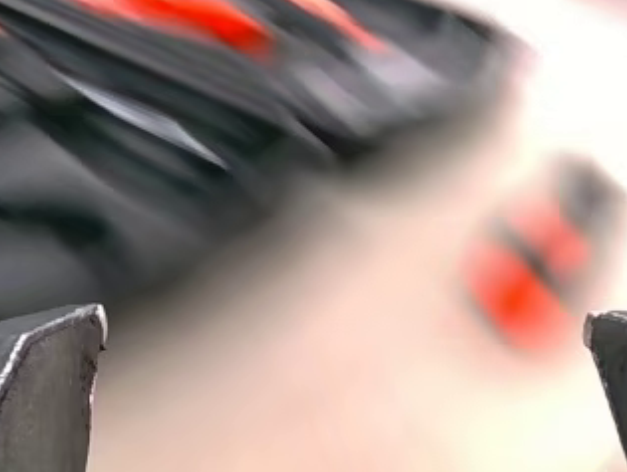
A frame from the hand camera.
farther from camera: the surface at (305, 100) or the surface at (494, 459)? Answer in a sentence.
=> That's the surface at (305, 100).
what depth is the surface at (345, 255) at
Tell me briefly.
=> 24.4 cm or so.
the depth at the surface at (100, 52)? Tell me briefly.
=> Around 30.8 cm.
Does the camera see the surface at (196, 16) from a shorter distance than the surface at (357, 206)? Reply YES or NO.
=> NO.
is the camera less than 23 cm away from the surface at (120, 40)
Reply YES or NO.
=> NO.
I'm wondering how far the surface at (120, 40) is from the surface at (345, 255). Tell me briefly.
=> ~13.7 cm
